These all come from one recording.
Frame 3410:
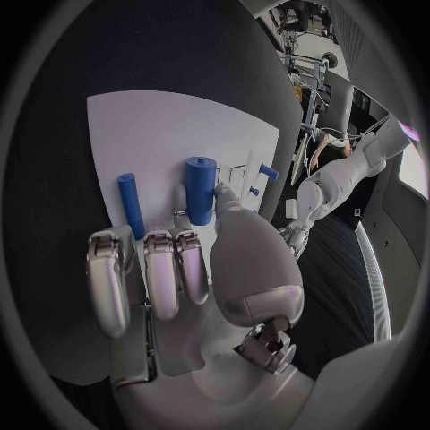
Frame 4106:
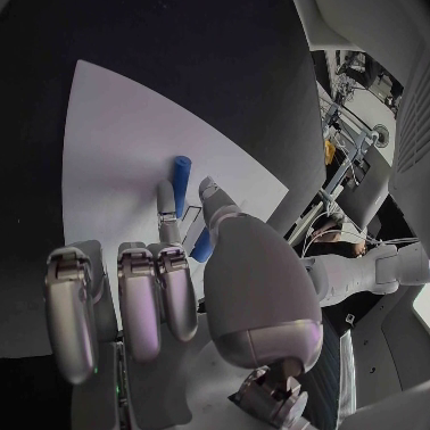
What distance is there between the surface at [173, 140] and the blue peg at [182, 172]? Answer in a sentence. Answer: The real-world distance between the surface at [173, 140] and the blue peg at [182, 172] is approximately 2.3 centimetres.
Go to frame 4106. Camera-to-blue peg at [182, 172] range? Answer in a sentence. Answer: The camera's distance to the blue peg at [182, 172] comes out to 12.6 centimetres.
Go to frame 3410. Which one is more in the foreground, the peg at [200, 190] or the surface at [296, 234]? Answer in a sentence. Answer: Looking at the peg at [200, 190] and the surface at [296, 234], what sits nearer the lens is the peg at [200, 190].
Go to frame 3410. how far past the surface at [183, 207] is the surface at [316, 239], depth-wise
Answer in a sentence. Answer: Along the optical axis, the surface at [316, 239] is offset behind the surface at [183, 207] by 111.1 centimetres.
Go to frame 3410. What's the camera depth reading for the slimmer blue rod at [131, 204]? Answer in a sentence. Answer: The slimmer blue rod at [131, 204] sits 8.5 centimetres from the camera.
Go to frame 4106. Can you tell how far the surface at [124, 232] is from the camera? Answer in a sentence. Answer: Along the camera's viewing axis, the surface at [124, 232] is 13.6 centimetres out.
